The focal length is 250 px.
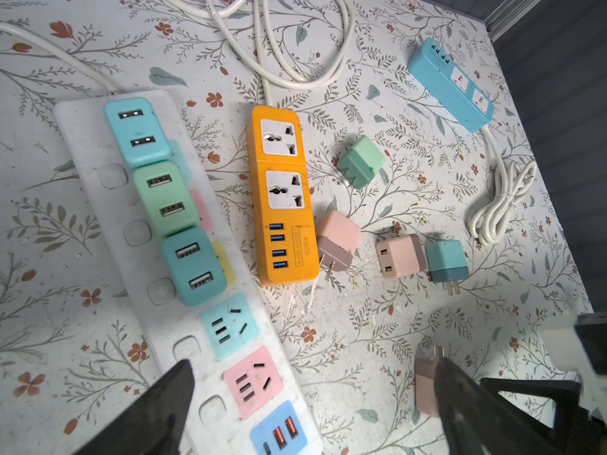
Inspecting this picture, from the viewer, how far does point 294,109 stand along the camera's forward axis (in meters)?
0.300

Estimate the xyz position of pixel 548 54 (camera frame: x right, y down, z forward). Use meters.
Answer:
(0.529, -0.350, 0.529)

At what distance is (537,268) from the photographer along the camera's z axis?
0.414 m

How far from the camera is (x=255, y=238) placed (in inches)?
9.54

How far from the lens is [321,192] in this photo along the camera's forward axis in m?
0.287

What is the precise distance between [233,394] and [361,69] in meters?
0.392

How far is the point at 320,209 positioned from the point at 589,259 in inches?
24.33

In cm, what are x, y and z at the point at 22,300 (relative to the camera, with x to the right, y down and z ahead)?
(-18.6, 4.5, 17.6)

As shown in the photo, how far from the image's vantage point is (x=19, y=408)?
164 mm

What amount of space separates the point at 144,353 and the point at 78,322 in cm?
4.8

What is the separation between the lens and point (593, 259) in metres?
0.498

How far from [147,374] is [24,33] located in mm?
266

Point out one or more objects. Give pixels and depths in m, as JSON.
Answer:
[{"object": "white power strip", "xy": [83, 134], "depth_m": 0.185}]

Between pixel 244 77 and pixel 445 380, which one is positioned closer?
pixel 445 380

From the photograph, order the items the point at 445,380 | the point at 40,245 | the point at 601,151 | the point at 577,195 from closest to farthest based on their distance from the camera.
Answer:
1. the point at 445,380
2. the point at 40,245
3. the point at 601,151
4. the point at 577,195

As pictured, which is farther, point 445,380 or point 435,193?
point 435,193

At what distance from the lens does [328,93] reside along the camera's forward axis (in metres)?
0.326

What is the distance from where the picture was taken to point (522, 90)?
0.576 meters
